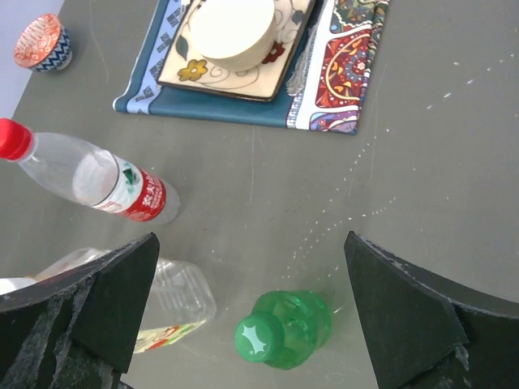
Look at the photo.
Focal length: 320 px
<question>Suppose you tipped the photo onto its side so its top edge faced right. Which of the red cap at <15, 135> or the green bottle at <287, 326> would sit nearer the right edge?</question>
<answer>the red cap</answer>
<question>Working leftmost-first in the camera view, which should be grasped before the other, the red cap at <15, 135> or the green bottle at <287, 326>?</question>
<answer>the red cap</answer>
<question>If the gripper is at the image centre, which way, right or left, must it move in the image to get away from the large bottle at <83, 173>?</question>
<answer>right</answer>
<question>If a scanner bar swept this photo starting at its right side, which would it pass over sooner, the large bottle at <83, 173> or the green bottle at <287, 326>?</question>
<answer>the green bottle</answer>
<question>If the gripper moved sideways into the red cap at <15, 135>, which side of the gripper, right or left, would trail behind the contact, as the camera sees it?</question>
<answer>right</answer>
